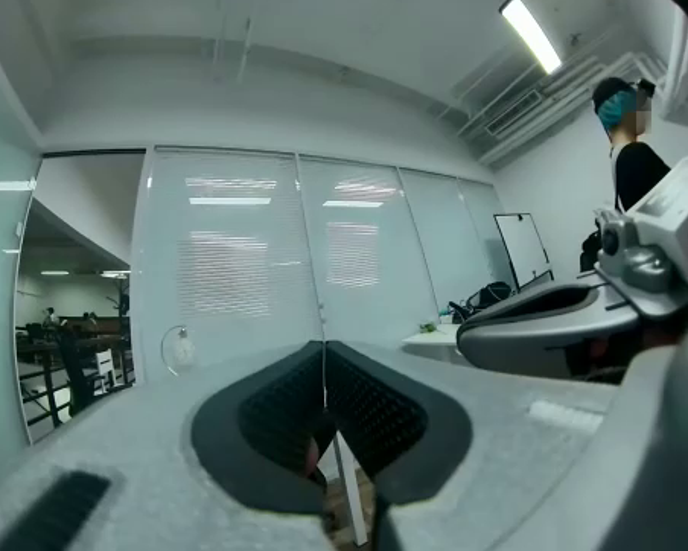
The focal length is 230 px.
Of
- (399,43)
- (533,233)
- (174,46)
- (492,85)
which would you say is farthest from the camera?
(533,233)

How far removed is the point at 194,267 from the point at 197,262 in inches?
1.27

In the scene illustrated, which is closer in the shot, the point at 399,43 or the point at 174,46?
the point at 174,46

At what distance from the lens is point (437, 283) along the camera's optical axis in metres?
2.022

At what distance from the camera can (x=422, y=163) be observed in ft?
7.398

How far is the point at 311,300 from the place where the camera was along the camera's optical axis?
1.469m

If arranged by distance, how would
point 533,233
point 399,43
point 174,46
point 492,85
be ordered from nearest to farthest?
point 174,46
point 399,43
point 492,85
point 533,233

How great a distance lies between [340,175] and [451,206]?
4.509ft

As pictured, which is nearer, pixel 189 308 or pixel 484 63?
pixel 189 308

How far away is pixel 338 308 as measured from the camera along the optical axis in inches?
60.70

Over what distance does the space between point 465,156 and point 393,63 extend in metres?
1.655

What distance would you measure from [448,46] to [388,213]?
6.347ft

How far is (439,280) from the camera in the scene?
6.701 ft

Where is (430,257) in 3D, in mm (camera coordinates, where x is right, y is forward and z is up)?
(779, 2035, 144)

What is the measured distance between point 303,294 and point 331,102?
1.836 meters

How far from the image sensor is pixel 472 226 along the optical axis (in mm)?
2486

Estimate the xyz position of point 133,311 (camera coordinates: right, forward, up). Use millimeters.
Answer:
(-1152, 998, -251)

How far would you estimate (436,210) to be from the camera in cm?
221.3

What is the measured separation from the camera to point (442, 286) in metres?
2.048

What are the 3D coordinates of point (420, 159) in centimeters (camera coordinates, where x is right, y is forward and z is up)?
(86.9, 225.7, 124.6)

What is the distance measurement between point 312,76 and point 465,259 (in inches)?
98.05

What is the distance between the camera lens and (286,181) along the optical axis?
1516 millimetres

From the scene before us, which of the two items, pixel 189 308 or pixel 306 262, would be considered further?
pixel 306 262
